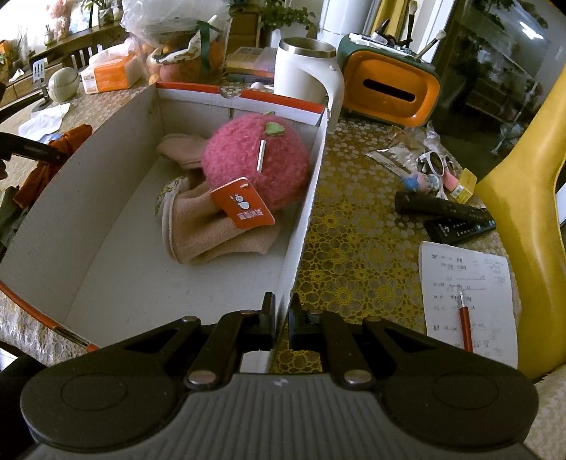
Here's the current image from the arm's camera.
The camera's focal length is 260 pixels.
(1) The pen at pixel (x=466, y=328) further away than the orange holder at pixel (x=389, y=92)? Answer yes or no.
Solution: No.
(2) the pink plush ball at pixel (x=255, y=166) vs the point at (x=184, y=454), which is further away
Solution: The pink plush ball at pixel (x=255, y=166) is farther.
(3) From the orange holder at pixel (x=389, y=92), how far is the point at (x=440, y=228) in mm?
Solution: About 263 mm apart.
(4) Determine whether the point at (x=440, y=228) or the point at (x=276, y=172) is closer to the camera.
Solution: It looks like the point at (x=276, y=172) is nearer.
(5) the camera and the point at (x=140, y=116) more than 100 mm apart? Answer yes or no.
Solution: Yes.
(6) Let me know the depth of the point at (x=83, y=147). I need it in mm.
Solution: I'd say 183 mm.
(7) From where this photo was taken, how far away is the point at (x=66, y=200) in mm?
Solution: Somewhere near 178 mm.
